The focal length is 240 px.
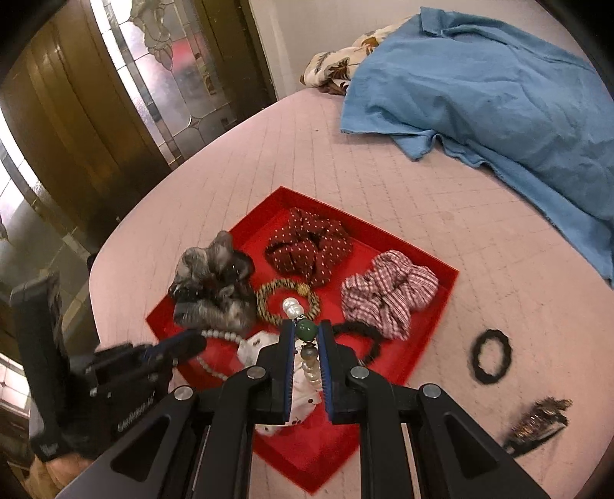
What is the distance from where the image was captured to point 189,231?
1.098 feet

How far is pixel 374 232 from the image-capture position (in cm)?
24.2

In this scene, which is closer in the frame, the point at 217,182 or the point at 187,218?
the point at 187,218

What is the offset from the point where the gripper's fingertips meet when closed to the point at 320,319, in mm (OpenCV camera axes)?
(16, 15, 96)

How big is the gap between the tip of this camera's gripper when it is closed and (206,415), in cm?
7.6

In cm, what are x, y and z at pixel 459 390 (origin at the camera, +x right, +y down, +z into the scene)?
(15.0, 11.8, 16.5)

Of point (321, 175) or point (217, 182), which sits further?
point (217, 182)

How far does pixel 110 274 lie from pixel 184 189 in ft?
0.74

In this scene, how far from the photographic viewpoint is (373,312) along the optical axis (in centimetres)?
19.6

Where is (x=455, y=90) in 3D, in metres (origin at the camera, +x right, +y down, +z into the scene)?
(0.275, -0.317, 0.267)

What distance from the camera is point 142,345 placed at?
164mm

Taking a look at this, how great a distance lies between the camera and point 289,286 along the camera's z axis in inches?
9.31

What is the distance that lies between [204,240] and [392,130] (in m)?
0.39

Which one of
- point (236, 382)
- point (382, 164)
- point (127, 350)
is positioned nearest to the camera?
point (236, 382)

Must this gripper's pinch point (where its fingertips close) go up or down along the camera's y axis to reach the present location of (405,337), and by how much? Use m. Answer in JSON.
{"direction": "down", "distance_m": 0.024}

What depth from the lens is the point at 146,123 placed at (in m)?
0.58

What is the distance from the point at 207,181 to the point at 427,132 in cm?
43.0

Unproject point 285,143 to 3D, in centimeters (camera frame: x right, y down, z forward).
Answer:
(-3.6, -24.7, 43.1)

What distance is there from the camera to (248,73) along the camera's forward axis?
746mm

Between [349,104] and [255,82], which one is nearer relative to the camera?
[349,104]

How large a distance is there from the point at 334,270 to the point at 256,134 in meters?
0.42

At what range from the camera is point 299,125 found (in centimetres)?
46.4

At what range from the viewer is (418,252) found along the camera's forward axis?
21.5 cm

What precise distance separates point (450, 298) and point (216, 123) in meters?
1.00

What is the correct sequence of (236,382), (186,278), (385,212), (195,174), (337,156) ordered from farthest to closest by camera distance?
1. (195,174)
2. (337,156)
3. (385,212)
4. (186,278)
5. (236,382)

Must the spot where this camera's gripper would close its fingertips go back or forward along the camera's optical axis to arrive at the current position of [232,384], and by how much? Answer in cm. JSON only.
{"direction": "back", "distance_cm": 5.9}

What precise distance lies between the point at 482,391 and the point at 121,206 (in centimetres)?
105.3
